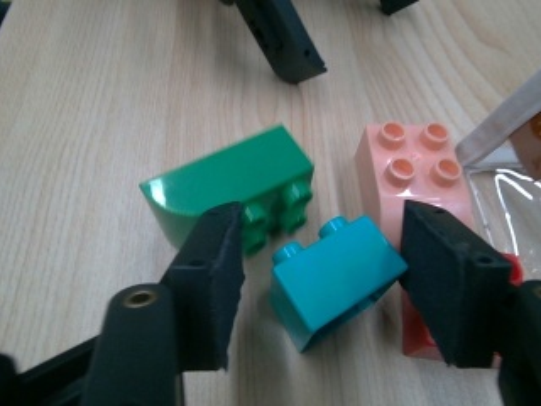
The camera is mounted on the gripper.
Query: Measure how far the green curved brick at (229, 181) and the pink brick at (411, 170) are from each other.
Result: 6.1 centimetres
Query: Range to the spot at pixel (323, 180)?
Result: 14.6 centimetres
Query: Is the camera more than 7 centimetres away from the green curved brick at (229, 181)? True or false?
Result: true
